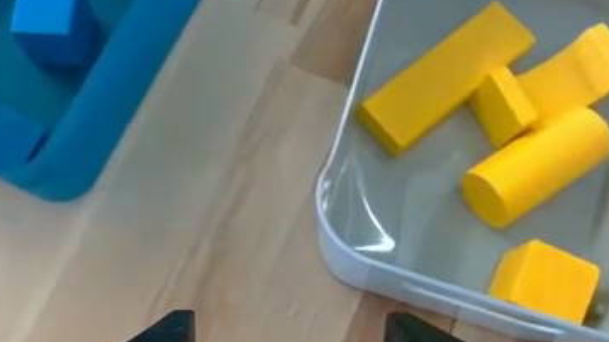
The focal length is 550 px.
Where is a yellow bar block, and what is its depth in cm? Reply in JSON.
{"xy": [538, 165], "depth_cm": 23.7}
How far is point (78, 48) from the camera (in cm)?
27.2
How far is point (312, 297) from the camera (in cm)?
25.8
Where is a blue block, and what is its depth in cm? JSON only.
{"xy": [55, 24], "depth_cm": 25.8}
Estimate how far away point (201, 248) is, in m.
0.265
